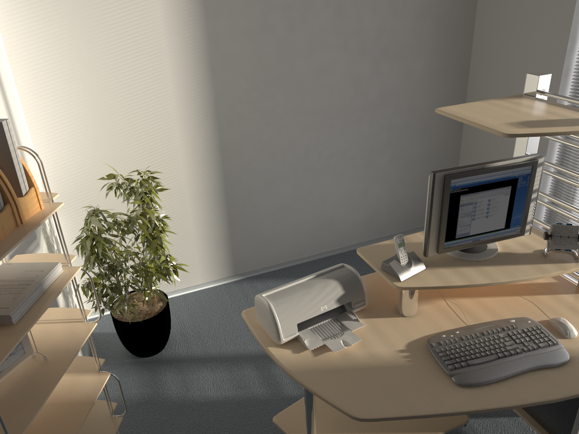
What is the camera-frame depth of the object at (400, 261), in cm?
204.6
